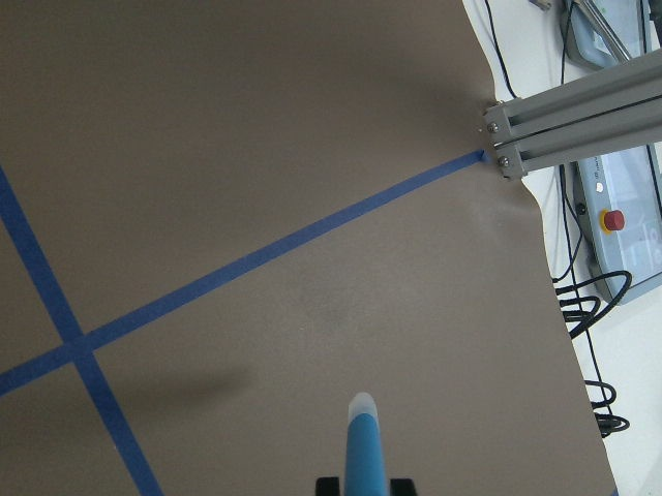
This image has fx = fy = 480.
depth from camera for the spot at (491, 91)
Report lengths in m.
0.452m

What's the camera depth reading for the spot at (648, 182) (m)?
0.775m

Estimate depth: the spot at (485, 112). Report lengths in m.
0.444m

distance the spot at (272, 443) and the spot at (384, 220)
Report lengths in m.
0.179m

Which one is more distant from the lens: the spot at (238, 118) or the spot at (384, 220)?
the spot at (384, 220)

From where this photo was taken, how far away is the spot at (272, 443) (m)?
0.309m

